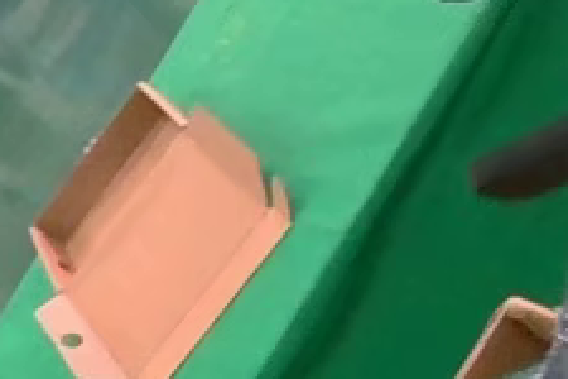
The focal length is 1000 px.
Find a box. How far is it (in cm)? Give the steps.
Pixel: (165, 221)
Endpoints: (62, 349), (233, 134)
Size in pixels = √((233 − 62)² + (349 − 134)²) = 275 px
True size ≈ 29.5 cm
Depth = focal length × true size ÷ size in pixels = 1000 × 29.5 ÷ 275 = 107.3 cm
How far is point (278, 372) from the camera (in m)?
0.88
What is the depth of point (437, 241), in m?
0.90
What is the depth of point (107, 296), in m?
1.09
